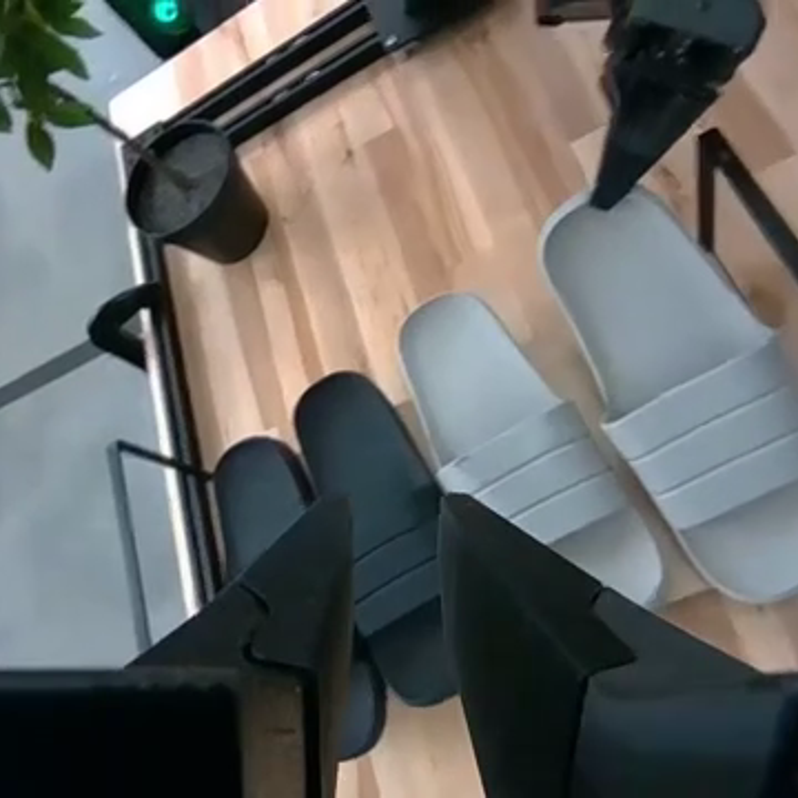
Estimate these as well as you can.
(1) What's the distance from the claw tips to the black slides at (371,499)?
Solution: It measures 40.5 cm.
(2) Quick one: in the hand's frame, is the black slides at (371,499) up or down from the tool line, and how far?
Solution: Move 18.3 cm down.
